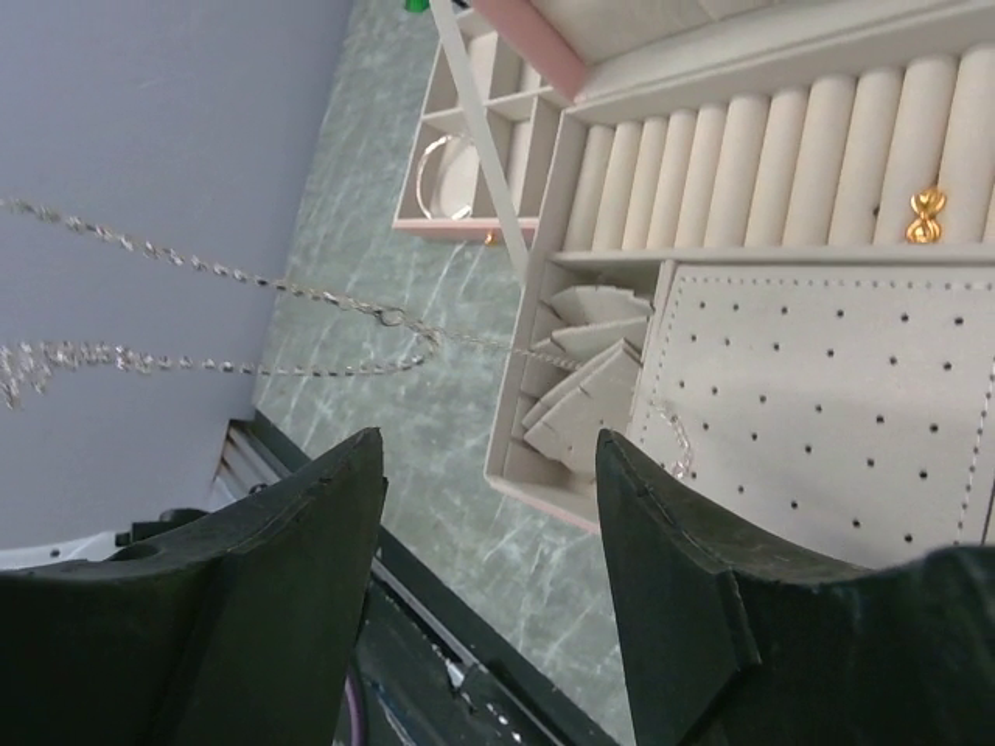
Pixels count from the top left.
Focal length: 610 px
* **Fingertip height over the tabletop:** 16.0 cm
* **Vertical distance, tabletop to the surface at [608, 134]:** 7.0 cm
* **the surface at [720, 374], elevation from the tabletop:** 7.8 cm
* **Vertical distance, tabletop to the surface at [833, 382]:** 7.8 cm
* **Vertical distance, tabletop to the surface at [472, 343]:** 0.0 cm
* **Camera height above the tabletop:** 25.8 cm
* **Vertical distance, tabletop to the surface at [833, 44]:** 7.9 cm
